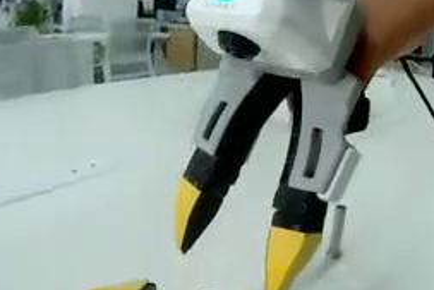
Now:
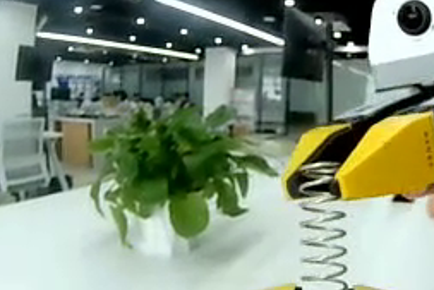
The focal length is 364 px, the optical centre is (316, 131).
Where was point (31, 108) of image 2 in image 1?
[137, 14]
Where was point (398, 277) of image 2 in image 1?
out of view
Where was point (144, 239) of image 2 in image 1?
hidden
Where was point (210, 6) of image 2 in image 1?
out of view
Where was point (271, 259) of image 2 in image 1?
[380, 137]
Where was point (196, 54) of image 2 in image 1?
out of view
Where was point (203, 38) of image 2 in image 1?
out of view
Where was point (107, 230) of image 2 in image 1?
hidden
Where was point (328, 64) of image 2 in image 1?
out of view
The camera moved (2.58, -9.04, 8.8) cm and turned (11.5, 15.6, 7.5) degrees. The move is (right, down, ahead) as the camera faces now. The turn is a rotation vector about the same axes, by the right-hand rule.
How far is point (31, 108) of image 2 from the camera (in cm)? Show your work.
Match in image 1: (137, 14)
Lens distortion: too large to triangulate
Estimated depth ≈ 420.6 cm
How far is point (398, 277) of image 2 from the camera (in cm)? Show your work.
Match in image 1: out of view, so can't triangulate
Estimated depth ≈ 62.8 cm
